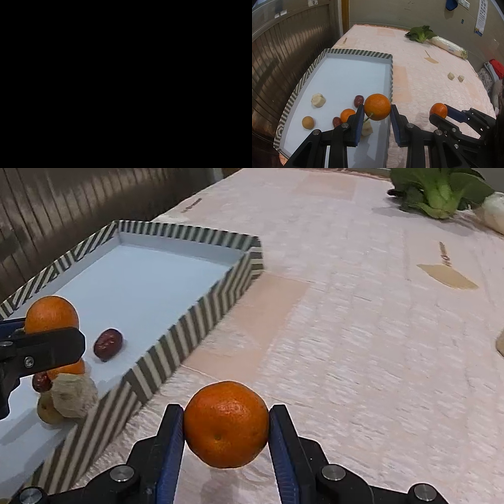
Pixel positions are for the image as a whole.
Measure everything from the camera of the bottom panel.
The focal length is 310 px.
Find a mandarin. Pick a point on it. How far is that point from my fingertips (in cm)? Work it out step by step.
Where the fingertips would meet: pixel (222, 420), depth ≈ 12.9 cm
Mandarin: pixel (226, 424), depth ≈ 10.6 cm
Ahead = object depth − fingertip depth = 10.6 − 12.9 = -2.3 cm
Right of the fingertips ≈ 0.1 cm
Down from the fingertips ≈ -0.5 cm
Straight-line distance = √(ahead² + right² + down²) = √((-2.3)² + 0.1² + (-0.5)²) = 2.4 cm
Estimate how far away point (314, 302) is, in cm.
26.2
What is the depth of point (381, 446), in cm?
16.0
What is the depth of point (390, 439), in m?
0.16
